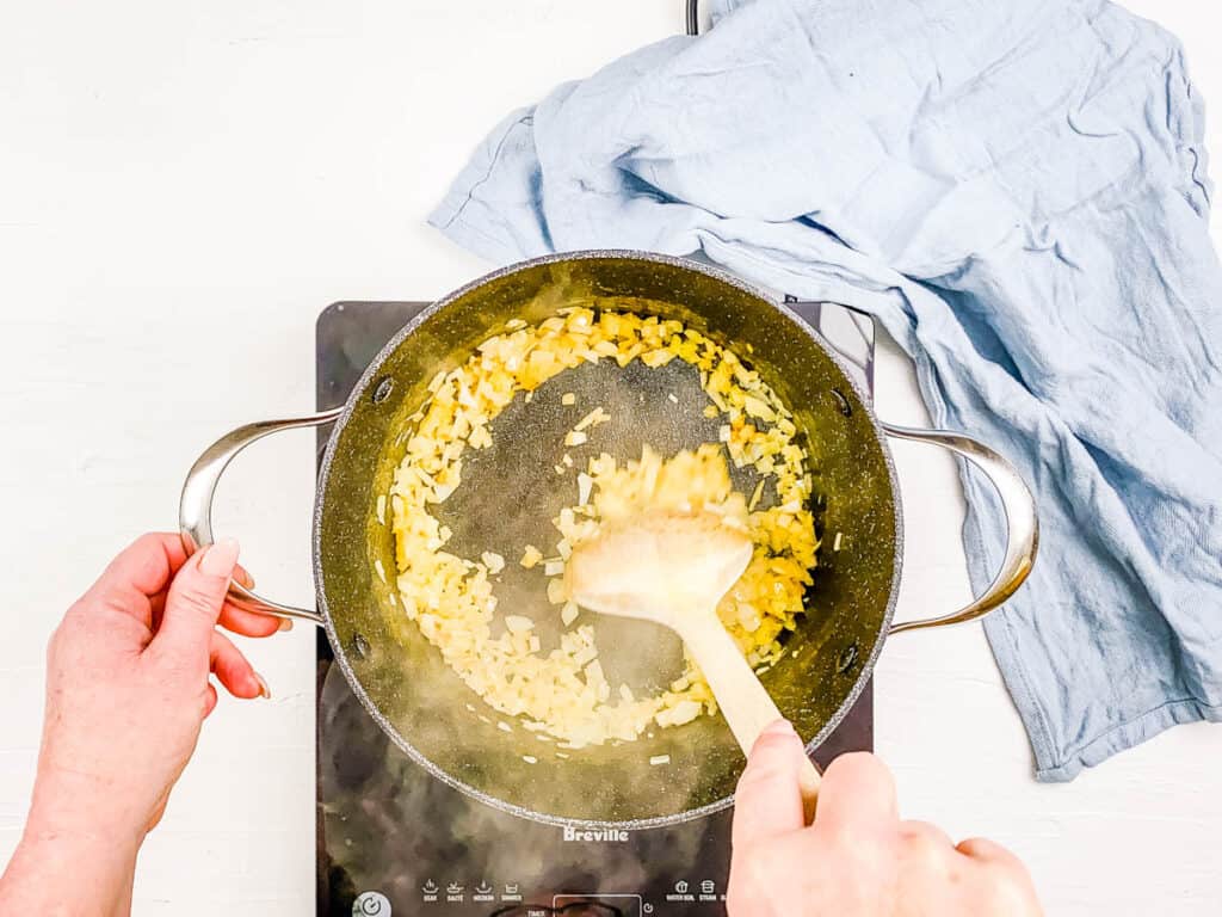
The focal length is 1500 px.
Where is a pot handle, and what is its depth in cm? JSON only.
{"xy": [208, 491], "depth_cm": 66.8}
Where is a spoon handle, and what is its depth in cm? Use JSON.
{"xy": [739, 691], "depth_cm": 66.9}
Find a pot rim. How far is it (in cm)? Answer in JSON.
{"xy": [369, 380], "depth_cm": 68.9}
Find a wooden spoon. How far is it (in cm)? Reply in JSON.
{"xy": [683, 603], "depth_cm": 72.1}
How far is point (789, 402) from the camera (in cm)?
78.8
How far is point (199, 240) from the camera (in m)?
0.815
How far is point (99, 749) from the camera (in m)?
0.660
